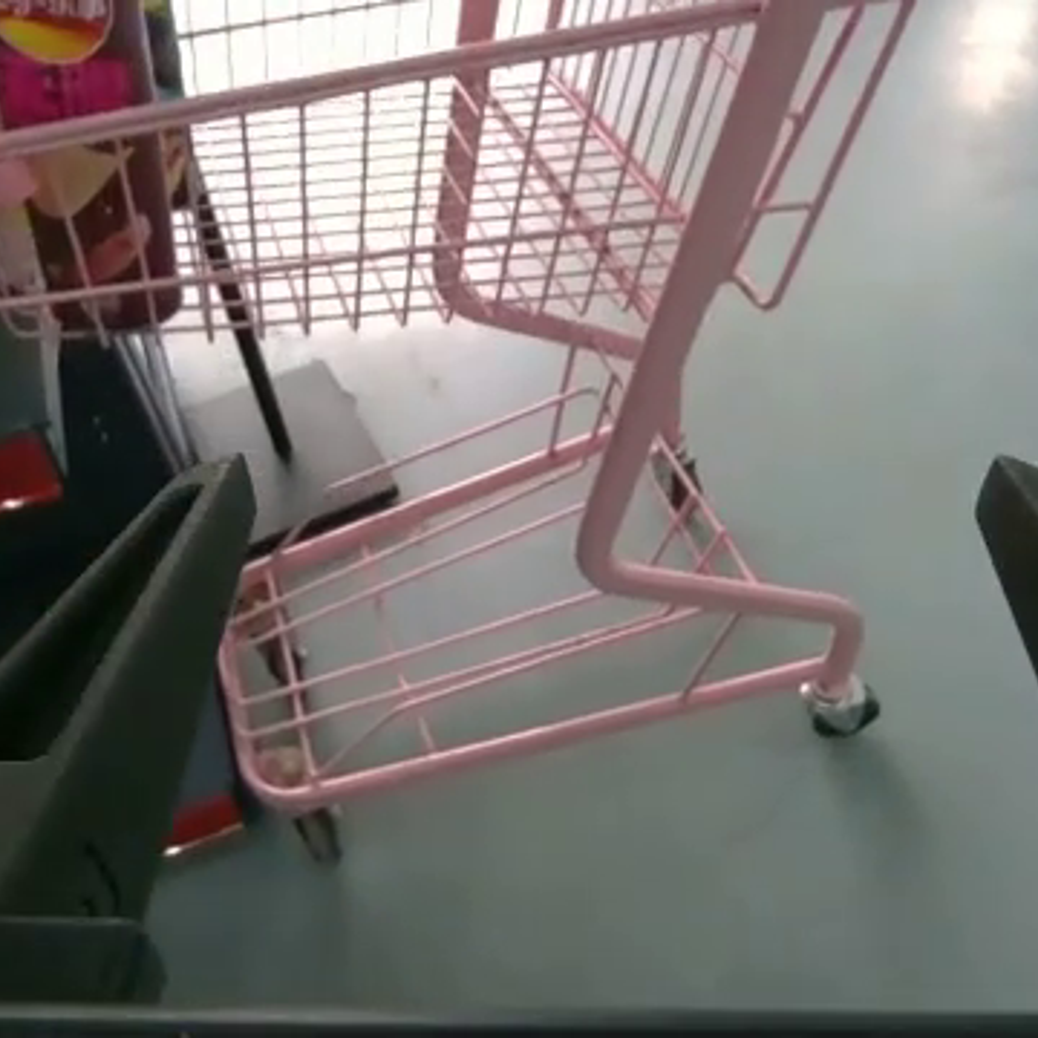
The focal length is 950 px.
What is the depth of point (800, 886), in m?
0.910
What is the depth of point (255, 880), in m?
0.919
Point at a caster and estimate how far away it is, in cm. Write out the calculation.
Position in the image: (846, 702)
Edge pixels: (807, 712), (879, 704)
Size in the image = sqrt((879 - 807)^2 + (712 - 704)^2) = 72 px
Actual size: about 7.4 cm
Distance = focal length * actual size / size in the image = 950 * 7.4 / 72 = 97.6 cm
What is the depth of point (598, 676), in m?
1.043
